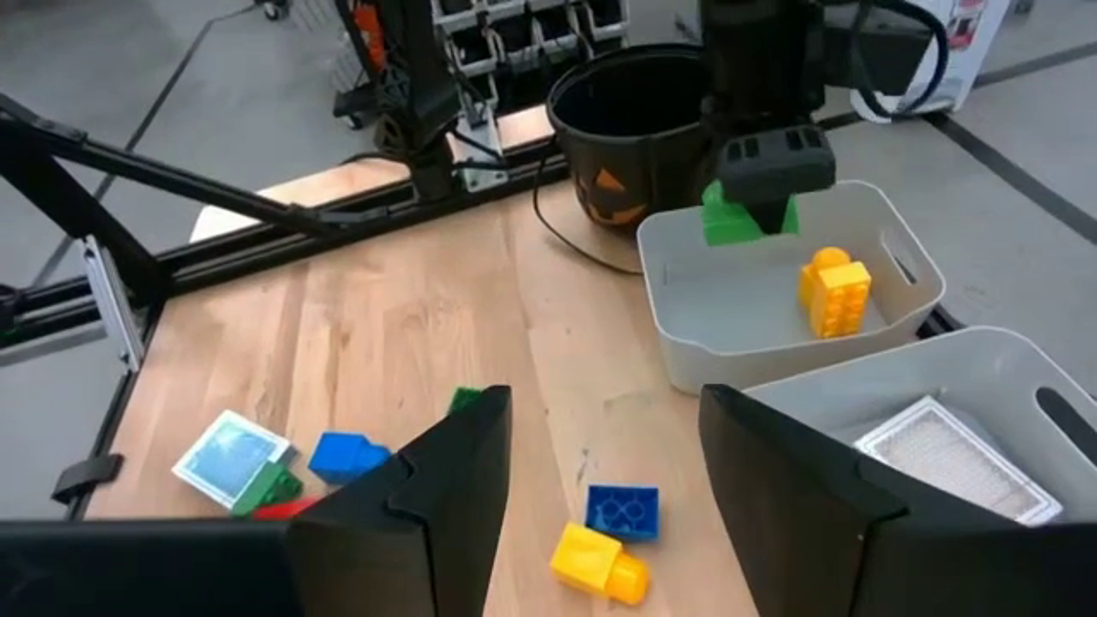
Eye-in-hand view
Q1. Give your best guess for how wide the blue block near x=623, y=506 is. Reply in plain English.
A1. 34 mm

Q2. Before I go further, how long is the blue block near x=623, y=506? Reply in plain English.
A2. Approximately 47 mm.

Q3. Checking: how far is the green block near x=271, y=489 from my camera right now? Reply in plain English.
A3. Roughly 427 mm from the viewpoint.

